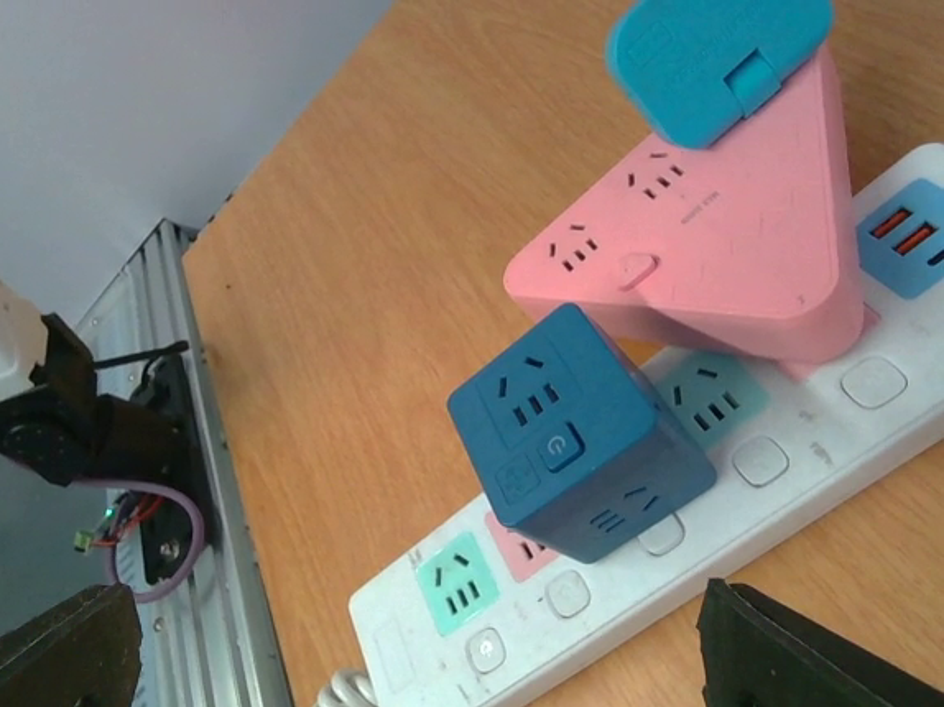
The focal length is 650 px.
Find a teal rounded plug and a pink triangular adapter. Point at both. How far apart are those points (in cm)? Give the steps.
Teal rounded plug: at (714, 50), depth ~ 22.2 cm
Pink triangular adapter: at (714, 231), depth ~ 22.5 cm
Difference across the image ~ 6.2 cm
Depth difference = 22.5 - 22.2 = 0.3 cm
Total distance = sqrt(difference across the image**2 + depth difference**2) = sqrt(6.2**2 + 0.3**2) = 6.2 cm
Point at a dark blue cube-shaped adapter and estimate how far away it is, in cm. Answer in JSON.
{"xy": [583, 452], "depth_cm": 19.4}
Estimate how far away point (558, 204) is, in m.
0.357
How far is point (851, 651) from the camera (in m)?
0.069
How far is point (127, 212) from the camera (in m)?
0.688
